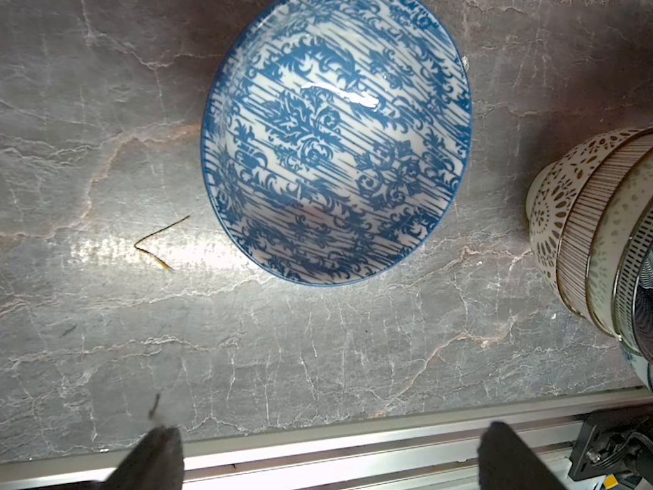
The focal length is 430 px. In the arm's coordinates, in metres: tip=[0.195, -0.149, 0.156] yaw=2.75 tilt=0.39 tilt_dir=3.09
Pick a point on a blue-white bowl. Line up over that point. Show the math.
Blue-white bowl: at (337, 131)
Spot straight below the gripper: (249, 263)
Offset right in the picture ≈ 0.057 m
Offset up in the picture ≈ 0.038 m
Picture right, in the arm's axes = (cos(yaw), sin(yaw)) = (cos(2.75), sin(2.75)) = (-0.924, 0.382)
Picture up, in the arm's axes = (-sin(yaw), cos(yaw)) = (-0.382, -0.924)
Move = offset right × picture right + offset up × picture up = 0.057 × (-0.924, 0.382) + 0.038 × (-0.382, -0.924) = (-0.067, -0.013) m
Target = tip + move = (0.195, -0.149) + (-0.067, -0.013) = (0.128, -0.162) m
Distance to move = √((-0.067)² + (-0.013)²) = 0.068 m
Lined up already (within 0.02 m)? 0.068 ≥ 0.02, so no
